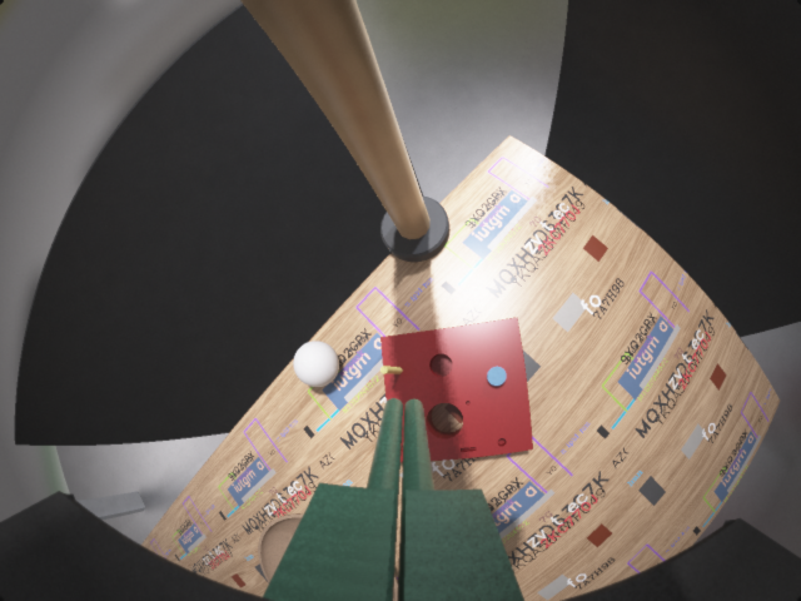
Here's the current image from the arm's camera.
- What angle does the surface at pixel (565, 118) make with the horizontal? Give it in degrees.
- ~90°
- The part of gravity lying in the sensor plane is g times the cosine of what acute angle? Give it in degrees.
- ~70°
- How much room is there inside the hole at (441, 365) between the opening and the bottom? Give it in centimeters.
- ~1.5cm
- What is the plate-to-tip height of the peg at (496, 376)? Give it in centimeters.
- ~1.0cm
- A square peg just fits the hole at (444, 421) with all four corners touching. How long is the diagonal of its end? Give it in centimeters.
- ~3.9cm
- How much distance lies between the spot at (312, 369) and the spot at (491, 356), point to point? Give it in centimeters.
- ~19.8cm
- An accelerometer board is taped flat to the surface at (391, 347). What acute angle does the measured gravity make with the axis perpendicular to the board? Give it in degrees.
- ~0°
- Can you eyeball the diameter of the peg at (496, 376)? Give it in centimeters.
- ~1.9cm
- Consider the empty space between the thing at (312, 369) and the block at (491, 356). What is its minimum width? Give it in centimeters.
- ~5.9cm
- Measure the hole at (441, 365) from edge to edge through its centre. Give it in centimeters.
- ~2.5cm
